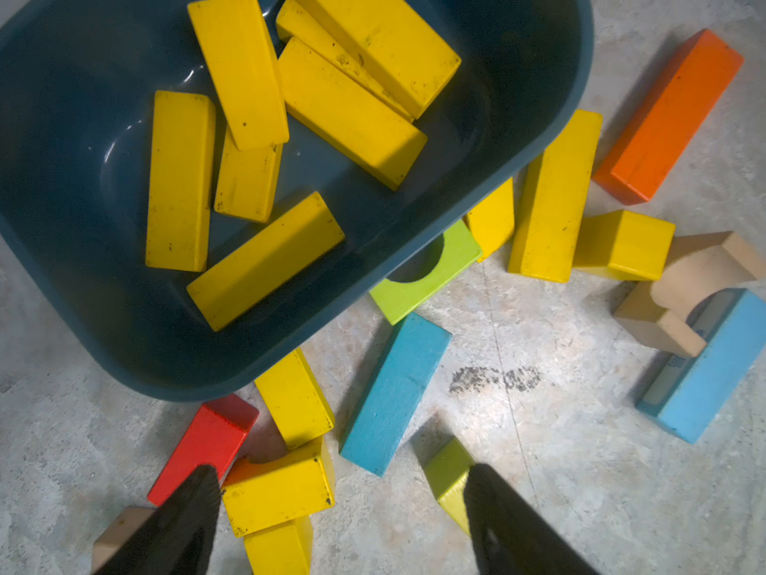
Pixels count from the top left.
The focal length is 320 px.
### Is there more horizontal room between the yellow bar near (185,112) and the right edge of the photo than between it and the left edge?
Yes

### If the orange block near (703,66) were pushed to the left in the image, would it end up nearer the photo's centre?
Yes

### If the orange block near (703,66) is nudged a bit to the left in the camera view, does the horizontal gap between it and the yellow bar shrink?
Yes

### If the dark teal bin near (67,74) were pushed to the right in the image, would it end up nearer the photo's centre?
Yes

